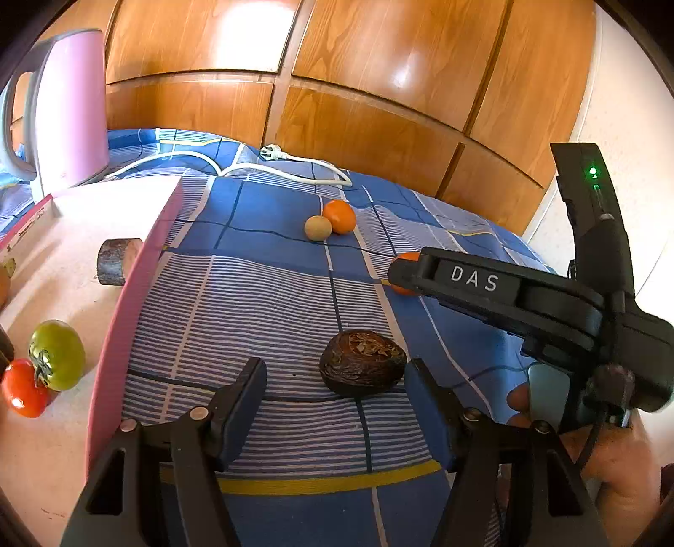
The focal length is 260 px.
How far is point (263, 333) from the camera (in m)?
0.143
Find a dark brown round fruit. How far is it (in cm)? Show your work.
Position in the image: (361, 363)
Opposite edges: (325, 348), (397, 382)
Size in the image = sqrt((397 - 325)**2 + (382 - 348)**2) = 80 px
True size ~ 3.9 cm
Depth = focal length * true size / size in the image = 260 * 3.9 / 80 = 12.7 cm
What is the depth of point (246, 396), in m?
0.086
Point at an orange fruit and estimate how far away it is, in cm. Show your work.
Position in the image: (338, 211)
Opposite edges: (330, 201), (350, 231)
Size in the image = sqrt((350 - 330)**2 + (231 - 201)**2) = 36 px
True size ~ 3.8 cm
Depth = focal length * true size / size in the image = 260 * 3.8 / 36 = 27.4 cm
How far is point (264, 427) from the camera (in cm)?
10.1
